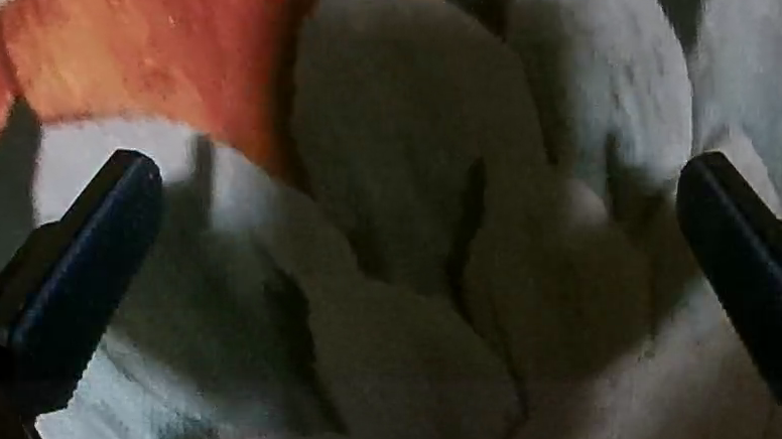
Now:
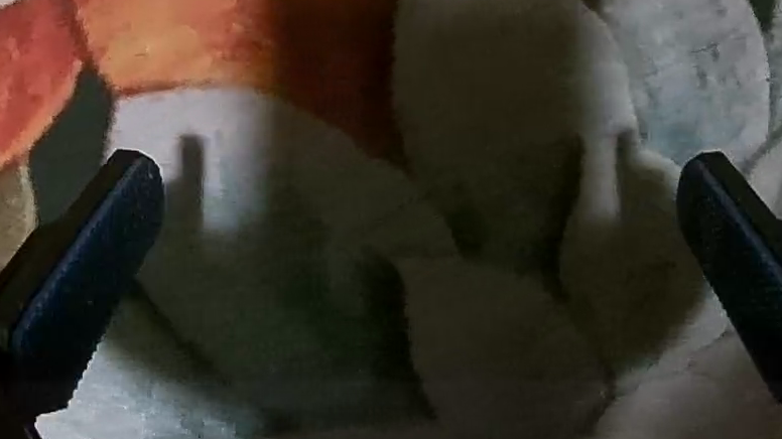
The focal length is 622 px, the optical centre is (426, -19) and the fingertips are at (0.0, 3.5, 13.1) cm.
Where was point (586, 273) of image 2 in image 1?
[492, 295]
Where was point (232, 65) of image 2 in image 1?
[145, 96]
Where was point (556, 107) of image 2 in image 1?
[460, 131]
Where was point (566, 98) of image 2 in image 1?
[470, 122]
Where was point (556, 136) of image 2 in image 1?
[460, 160]
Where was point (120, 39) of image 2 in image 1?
[45, 72]
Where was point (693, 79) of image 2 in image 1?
[606, 100]
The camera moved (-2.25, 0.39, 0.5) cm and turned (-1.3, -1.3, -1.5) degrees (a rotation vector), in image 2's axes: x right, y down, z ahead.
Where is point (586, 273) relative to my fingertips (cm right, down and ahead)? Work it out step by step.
Match in image 1: (492, 295)
Lens distortion: too large to triangulate
Depth by eye ≈ 14.4 cm
Right of the camera ≈ 4.1 cm
Down from the camera ≈ 7.5 cm
Offset = (right, down, depth) - fingertips = (4.1, 7.5, 14.4) - (0.0, 3.5, 13.1) = (4.1, 4.0, 1.3) cm
Between the fingers? no
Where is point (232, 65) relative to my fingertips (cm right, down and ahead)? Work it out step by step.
Match in image 1: (145, 96)
Lens distortion: too large to triangulate
Depth by eye ≈ 14.0 cm
Right of the camera ≈ -4.6 cm
Down from the camera ≈ 2.0 cm
Offset = (right, down, depth) - fingertips = (-4.6, 2.0, 14.0) - (0.0, 3.5, 13.1) = (-4.6, -1.5, 0.9) cm
Between the fingers? maybe
